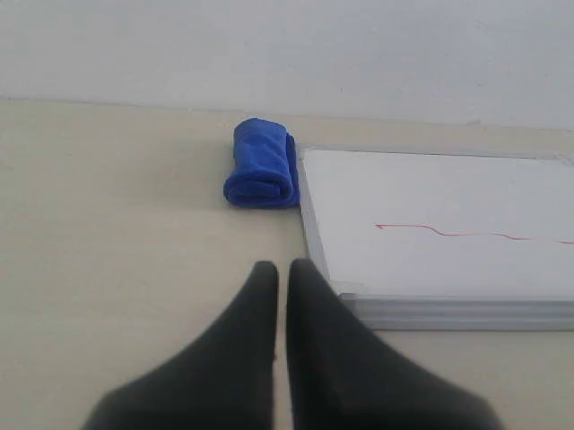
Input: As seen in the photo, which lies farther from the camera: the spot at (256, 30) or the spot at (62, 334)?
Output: The spot at (256, 30)
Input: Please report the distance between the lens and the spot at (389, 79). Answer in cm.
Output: 66.2 cm
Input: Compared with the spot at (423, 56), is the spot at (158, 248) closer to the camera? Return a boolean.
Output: True
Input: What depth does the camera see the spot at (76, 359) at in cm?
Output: 30.2 cm
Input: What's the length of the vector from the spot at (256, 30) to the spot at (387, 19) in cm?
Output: 18.0 cm
